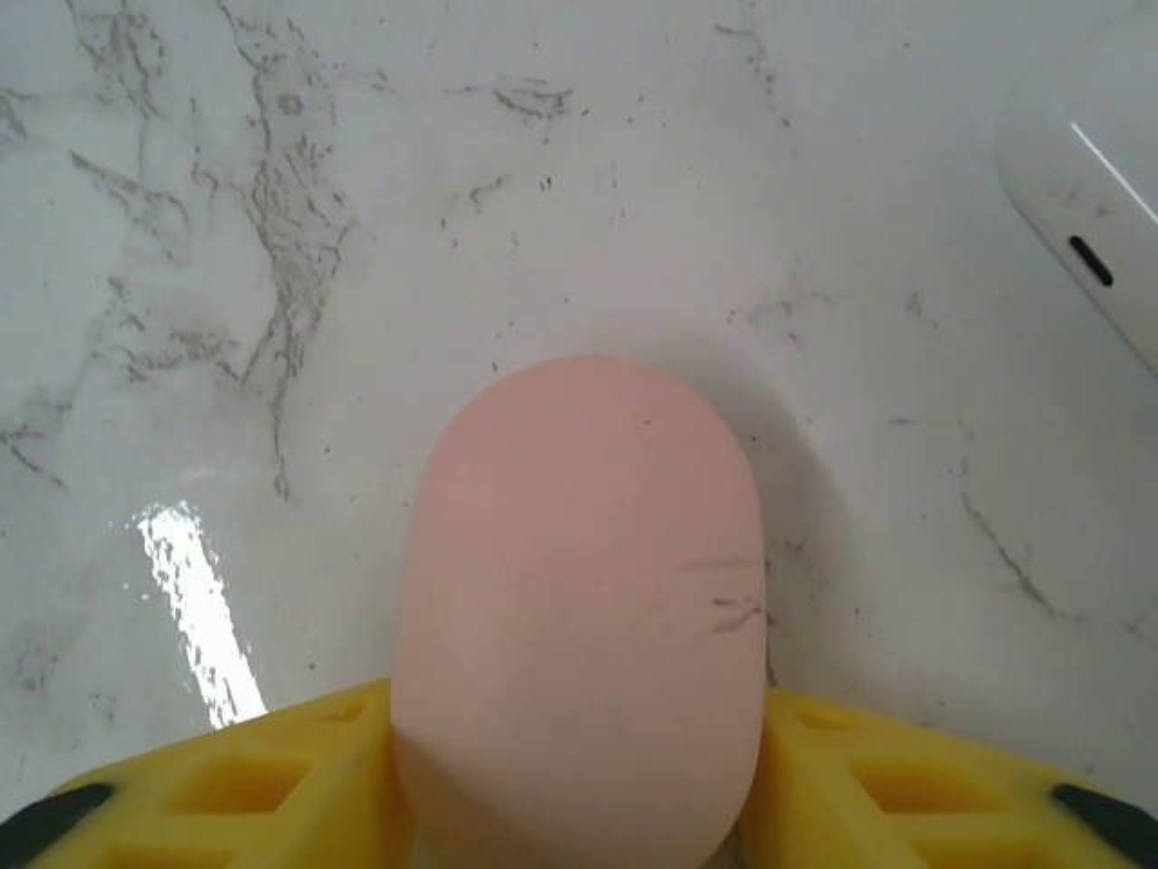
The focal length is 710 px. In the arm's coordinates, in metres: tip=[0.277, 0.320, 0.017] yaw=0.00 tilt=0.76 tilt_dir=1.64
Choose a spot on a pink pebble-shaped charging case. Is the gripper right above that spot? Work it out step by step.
Pink pebble-shaped charging case: pixel (579, 598)
Spot straight below the gripper: (589, 703)
Offset right in the picture ≈ 0.000 m
Offset up in the picture ≈ 0.012 m
Picture right, in the arm's axes = (cos(yaw), sin(yaw)) = (cos(0.00), sin(0.00)) = (1.000, 0.000)
Picture up, in the arm's axes = (-sin(yaw), cos(yaw)) = (0.000, 1.000)
Move = offset right * picture right + offset up * picture up = 0.000 * (1.000, 0.000) + 0.012 * (0.000, 1.000) = (0.000, 0.012) m
New position = tip + move = (0.277, 0.320) + (0.000, 0.012) = (0.277, 0.332) m
Distance to move = sqrt(0.000^2 + 0.012^2) = 0.012 m
Lined up (within 0.02 m)? 0.012 < 0.02, so yes
